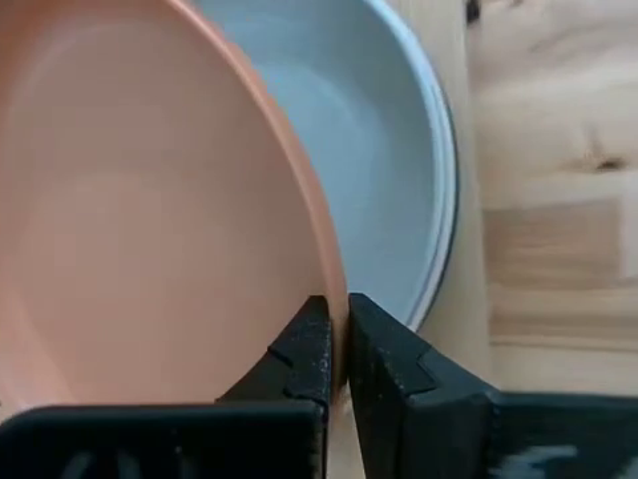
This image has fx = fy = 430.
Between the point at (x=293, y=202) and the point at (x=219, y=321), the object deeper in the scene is the point at (x=219, y=321).
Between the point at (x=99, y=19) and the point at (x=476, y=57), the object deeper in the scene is the point at (x=476, y=57).
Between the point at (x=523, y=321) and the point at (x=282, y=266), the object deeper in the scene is the point at (x=523, y=321).
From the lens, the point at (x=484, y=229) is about 209 millimeters away.
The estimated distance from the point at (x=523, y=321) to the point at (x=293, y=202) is 147 millimeters.
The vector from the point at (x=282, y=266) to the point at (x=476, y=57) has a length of 166 millimeters.
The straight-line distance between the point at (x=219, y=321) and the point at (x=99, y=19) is 95 millimeters.
